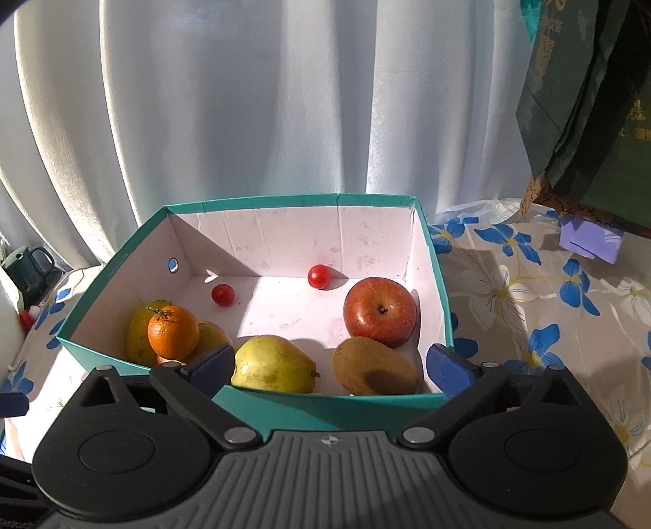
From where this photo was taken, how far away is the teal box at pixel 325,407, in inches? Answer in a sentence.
The teal box at pixel 325,407 has a depth from the camera of 5.4 inches.

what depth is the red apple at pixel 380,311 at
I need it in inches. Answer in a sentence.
The distance between the lens and the red apple at pixel 380,311 is 9.9 inches.

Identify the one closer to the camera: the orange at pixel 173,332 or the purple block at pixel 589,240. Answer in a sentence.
In the depth comparison of the orange at pixel 173,332 and the purple block at pixel 589,240, the closer one is the orange.

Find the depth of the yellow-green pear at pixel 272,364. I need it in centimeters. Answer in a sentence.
Seen from the camera, the yellow-green pear at pixel 272,364 lies at a depth of 21.0 centimeters.

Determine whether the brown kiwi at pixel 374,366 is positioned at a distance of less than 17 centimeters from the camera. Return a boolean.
false

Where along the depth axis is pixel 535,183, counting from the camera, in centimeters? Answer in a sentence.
Measured from the camera, pixel 535,183 is 26.5 centimeters away.

